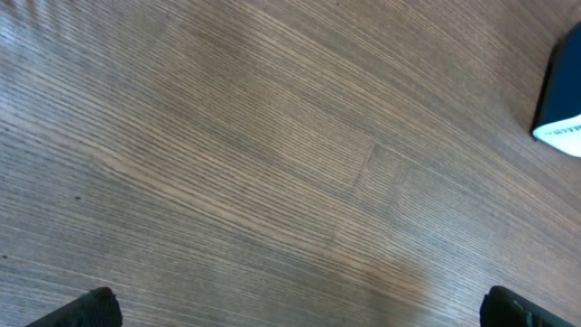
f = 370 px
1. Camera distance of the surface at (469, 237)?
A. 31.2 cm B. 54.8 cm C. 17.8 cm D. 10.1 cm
A
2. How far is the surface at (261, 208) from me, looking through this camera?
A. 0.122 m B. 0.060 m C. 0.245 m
C
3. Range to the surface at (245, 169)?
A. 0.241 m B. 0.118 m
A
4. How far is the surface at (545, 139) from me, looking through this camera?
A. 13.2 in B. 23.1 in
A
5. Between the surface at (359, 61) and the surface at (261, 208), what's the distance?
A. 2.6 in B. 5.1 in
B
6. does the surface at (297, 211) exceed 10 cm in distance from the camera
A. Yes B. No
A
